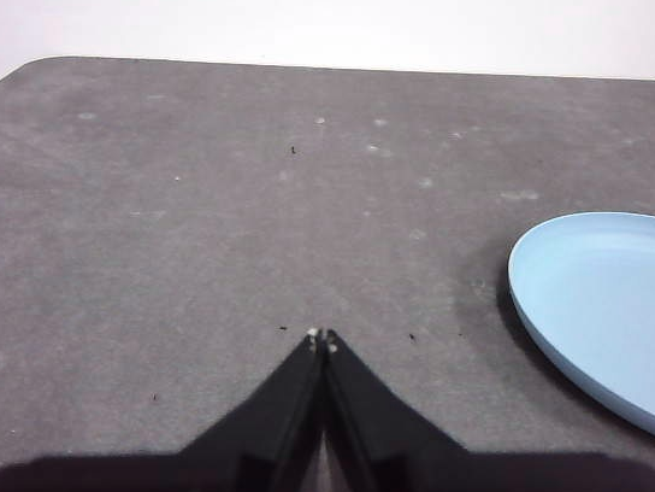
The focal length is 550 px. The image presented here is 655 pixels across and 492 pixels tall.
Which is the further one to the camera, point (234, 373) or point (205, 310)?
point (205, 310)

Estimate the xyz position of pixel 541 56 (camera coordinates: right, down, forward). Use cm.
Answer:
(29.1, -25.9, 74.8)

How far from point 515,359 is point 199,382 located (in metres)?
0.17

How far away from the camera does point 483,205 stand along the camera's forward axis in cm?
44.0

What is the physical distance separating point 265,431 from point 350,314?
9.28 inches

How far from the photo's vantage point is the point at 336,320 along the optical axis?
0.31m

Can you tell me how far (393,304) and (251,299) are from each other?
0.09 meters

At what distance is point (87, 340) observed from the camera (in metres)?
0.29

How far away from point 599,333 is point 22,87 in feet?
2.01

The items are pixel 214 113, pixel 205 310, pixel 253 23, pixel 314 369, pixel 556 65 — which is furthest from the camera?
pixel 556 65

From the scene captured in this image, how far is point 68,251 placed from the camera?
35.1cm

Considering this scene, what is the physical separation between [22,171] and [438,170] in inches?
13.71

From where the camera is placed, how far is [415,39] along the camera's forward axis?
0.73m

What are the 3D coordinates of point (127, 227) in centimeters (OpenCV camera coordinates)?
(-14.0, -1.3, 38.1)

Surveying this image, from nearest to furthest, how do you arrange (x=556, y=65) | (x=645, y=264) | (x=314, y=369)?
(x=314, y=369) → (x=645, y=264) → (x=556, y=65)

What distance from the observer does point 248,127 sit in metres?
0.55

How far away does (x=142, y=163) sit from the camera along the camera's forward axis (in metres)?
0.46

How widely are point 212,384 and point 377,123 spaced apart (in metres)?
0.38

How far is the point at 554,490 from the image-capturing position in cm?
5.3

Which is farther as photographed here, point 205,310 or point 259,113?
point 259,113

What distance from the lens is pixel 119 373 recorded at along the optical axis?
10.68 inches

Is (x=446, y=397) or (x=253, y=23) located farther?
(x=253, y=23)

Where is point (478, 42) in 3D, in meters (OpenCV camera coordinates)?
(0.202, -0.272, 0.733)
